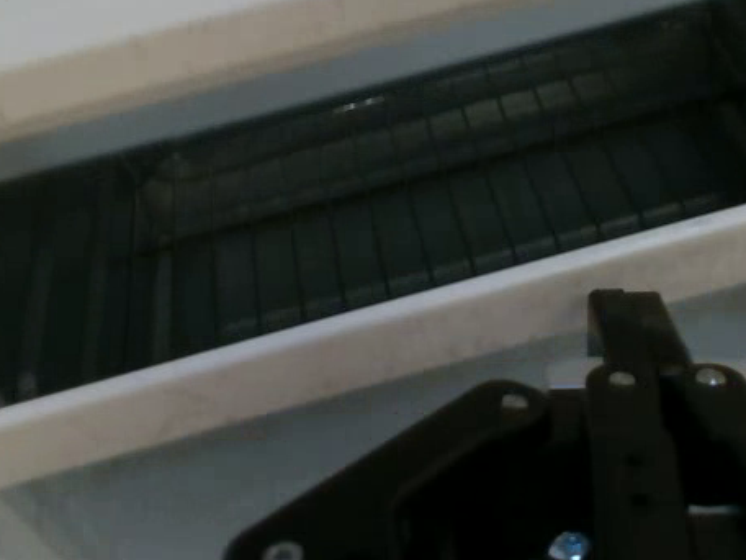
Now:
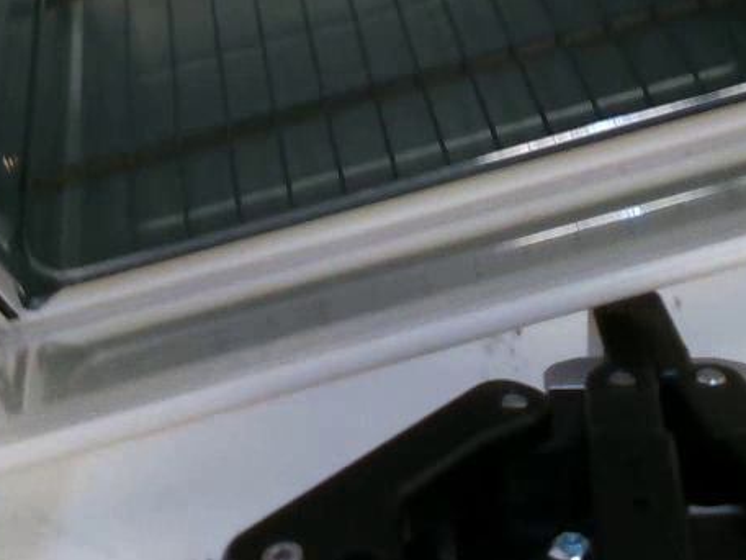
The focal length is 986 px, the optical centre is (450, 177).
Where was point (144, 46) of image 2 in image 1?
[230, 309]
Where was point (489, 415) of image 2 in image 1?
on the gripper
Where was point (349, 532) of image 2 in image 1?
on the gripper
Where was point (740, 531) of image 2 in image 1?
on the gripper
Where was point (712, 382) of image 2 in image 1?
on the gripper
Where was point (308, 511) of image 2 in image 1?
on the gripper
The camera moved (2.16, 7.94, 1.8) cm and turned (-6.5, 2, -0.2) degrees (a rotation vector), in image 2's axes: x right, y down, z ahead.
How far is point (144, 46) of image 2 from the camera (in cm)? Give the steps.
Match in image 1: (230, 309)
Lens distortion: small
Corrected for the turn = (230, 309) rotated by (6.5, -2, 0.2) degrees = (195, 196)
Shift in y = 196 - 46 = 150 px
Pixels from centre = 196 - 177 = 19 px
Depth = (focal length × move down - pixels from centre × move ahead) / shift = (986 × 7.94 - 19 × 1.8) / 150 = (7828.84 - 34.2) / 150 = 7794.64 / 150 = 52.0 cm
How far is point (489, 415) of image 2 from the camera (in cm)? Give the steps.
Match in image 1: it moves with the camera, so can't triangulate
Depth ≈ 12.9 cm
